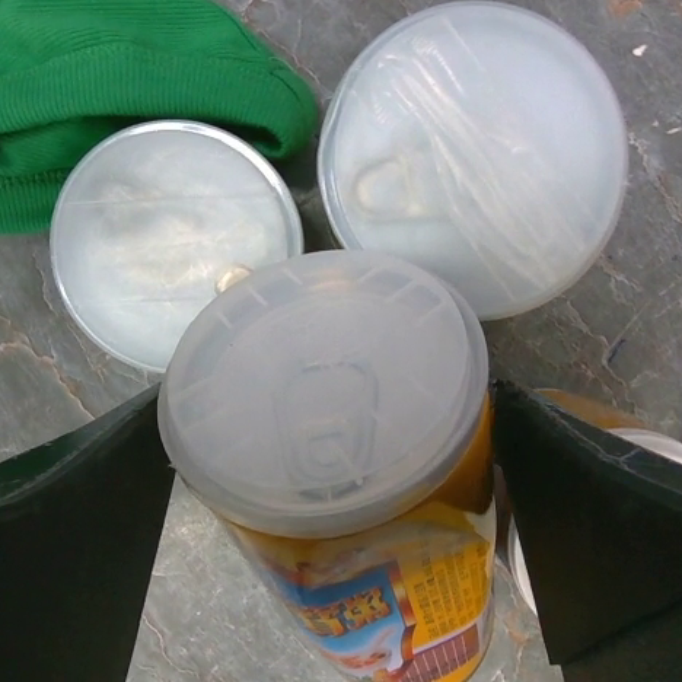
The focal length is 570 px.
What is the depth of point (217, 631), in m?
0.236
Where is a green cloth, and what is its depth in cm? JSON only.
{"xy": [5, 77], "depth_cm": 17.3}
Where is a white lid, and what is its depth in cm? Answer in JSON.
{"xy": [475, 150], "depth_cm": 13.6}
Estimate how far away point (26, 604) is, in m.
0.077
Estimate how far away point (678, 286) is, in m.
0.225
